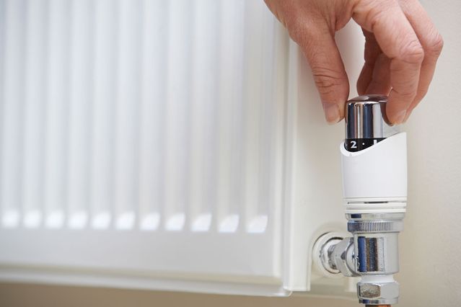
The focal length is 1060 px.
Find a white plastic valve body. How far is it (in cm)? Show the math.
Location: (376, 176)
Edges: (359, 212), (397, 133)
Span in pixels = √((397 - 359)² + (212 - 133)²) = 88 px
Actual span ≈ 5.0 cm
Depth = focal length · actual span / span in pixels = 1060 · 5.0 / 88 = 60.2 cm
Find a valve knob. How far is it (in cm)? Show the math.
Location: (366, 122)
Edges: (356, 150), (376, 95)
Span in pixels = √((376 - 356)² + (150 - 95)²) = 59 px
Actual span ≈ 3.4 cm
Depth = focal length · actual span / span in pixels = 1060 · 3.4 / 59 = 61.1 cm
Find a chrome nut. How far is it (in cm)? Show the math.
Location: (378, 292)
Edges: (357, 292), (398, 293)
Span in pixels = √((398 - 357)² + (293 - 292)²) = 41 px
Actual span ≈ 2.3 cm
Depth = focal length · actual span / span in pixels = 1060 · 2.3 / 41 = 59.5 cm
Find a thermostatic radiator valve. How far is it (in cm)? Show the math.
Location: (369, 203)
Edges: (364, 303), (374, 95)
Span in pixels = √((374 - 364)² + (303 - 95)²) = 208 px
Actual span ≈ 11.9 cm
Depth = focal length · actual span / span in pixels = 1060 · 11.9 / 208 = 60.6 cm
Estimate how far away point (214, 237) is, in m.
0.692
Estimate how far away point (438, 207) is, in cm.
73.9
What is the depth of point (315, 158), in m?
0.661
